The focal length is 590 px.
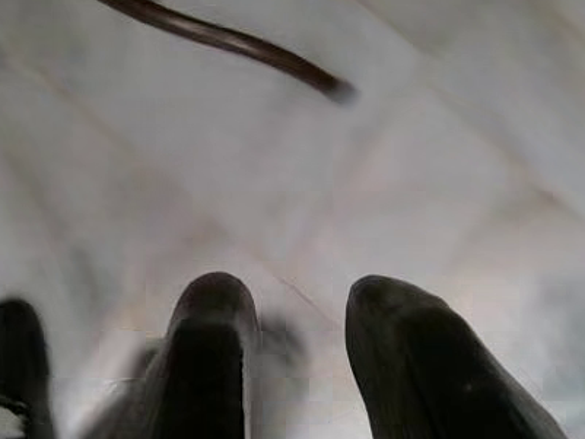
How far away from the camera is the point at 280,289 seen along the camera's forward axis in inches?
25.63

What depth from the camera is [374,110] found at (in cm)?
67.8

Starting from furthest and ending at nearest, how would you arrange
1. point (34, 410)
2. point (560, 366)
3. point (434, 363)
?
point (560, 366) → point (34, 410) → point (434, 363)

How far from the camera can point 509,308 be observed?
0.648 meters

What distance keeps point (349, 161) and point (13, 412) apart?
429 mm

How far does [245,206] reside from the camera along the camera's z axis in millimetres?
664

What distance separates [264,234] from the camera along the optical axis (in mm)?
659

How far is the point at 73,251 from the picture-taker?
2.162 feet

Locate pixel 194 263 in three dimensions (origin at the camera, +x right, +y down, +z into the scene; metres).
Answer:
(-0.111, 0.049, 0.655)

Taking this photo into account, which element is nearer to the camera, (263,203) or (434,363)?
(434,363)

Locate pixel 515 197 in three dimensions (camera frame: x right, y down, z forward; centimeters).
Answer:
(23.9, -2.3, 66.4)

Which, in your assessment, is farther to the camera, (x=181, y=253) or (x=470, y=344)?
(x=181, y=253)

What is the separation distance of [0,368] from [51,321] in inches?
3.71

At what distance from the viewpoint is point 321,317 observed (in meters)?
0.646

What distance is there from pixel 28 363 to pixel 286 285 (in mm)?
284

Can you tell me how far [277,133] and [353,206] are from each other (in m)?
0.118

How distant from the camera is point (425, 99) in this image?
0.681m

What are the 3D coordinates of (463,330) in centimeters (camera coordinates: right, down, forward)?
(2.1, 1.4, 7.6)

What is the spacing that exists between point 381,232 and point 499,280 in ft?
0.443

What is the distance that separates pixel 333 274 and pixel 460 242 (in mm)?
141

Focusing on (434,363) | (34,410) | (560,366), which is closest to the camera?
(434,363)

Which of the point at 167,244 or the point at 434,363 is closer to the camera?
the point at 434,363

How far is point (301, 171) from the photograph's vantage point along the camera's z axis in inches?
26.31
